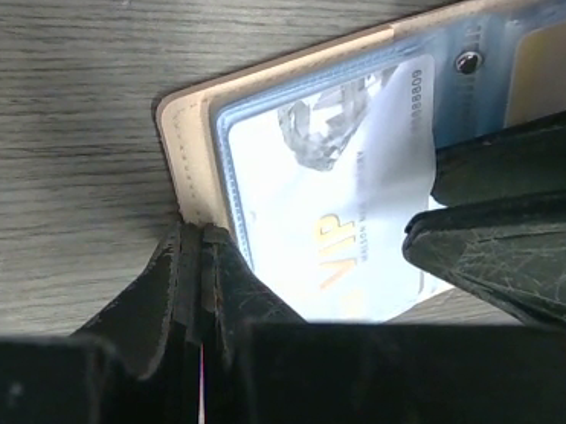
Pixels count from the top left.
How far forward must the end effector still travel before its fingertips come level with the pale white-blue credit card seen at column 333, row 206?
0.008 meters
Gripper pointing at the pale white-blue credit card seen at column 333, row 206 with under 0.05 meters of offset from its axis?
[A] Yes [B] No
[A]
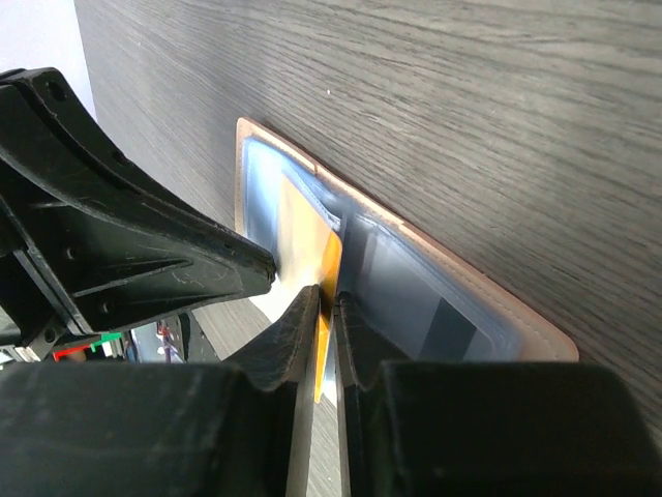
How far forward must the end effector still travel before its fingertips come level with the yellow-orange card seen at column 310, row 243?
0.022 meters
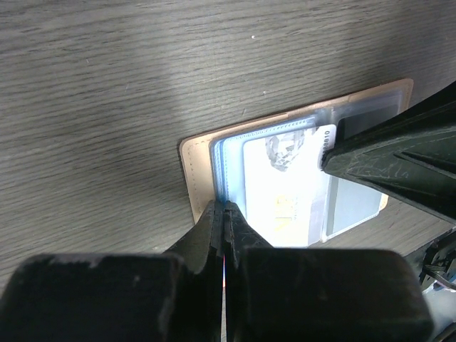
How far forward must the end effector still travel before its fingertips come level with the card holder seen at column 194, row 171?
0.006 meters
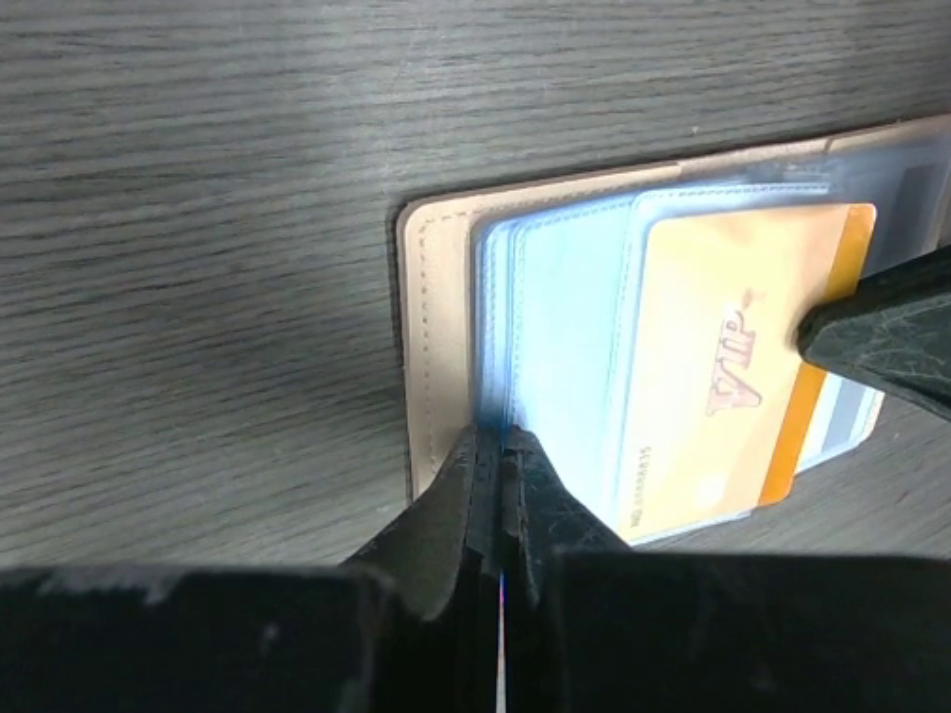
How far forward must the end effector still travel before its fingertips come level with the yellow-orange plastic credit card seen at column 719, row 366?
[A] 0.103 meters [B] 0.063 meters [C] 0.024 meters [D] 0.038 meters
[C]
